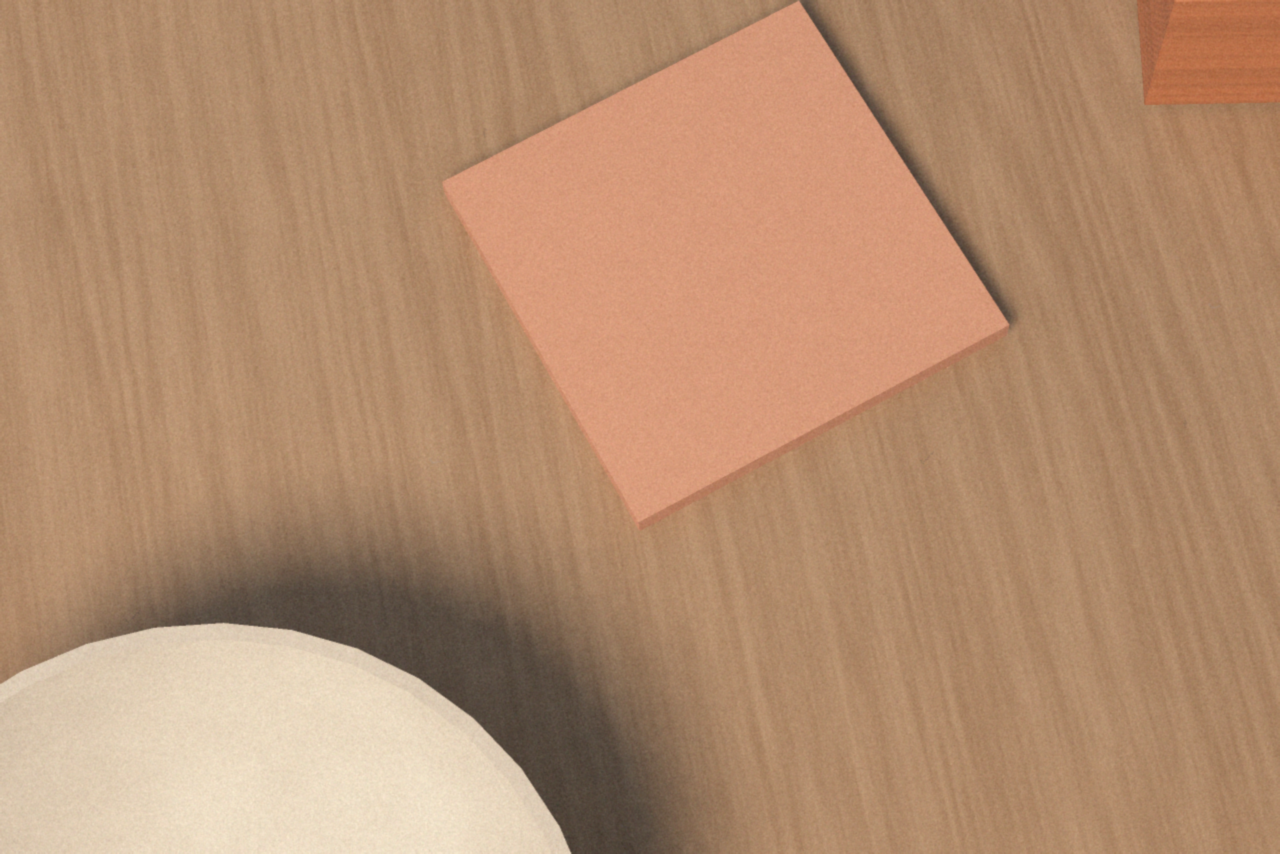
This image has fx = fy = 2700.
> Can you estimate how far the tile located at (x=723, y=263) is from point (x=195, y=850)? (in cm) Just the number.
15.5
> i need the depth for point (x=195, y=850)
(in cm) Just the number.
50.6
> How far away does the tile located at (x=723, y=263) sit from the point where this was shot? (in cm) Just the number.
54.3
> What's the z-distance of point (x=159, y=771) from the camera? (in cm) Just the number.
50.0
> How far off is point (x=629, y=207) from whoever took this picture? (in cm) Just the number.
54.8
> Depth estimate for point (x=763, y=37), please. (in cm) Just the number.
56.0
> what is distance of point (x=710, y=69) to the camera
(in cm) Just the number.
55.8
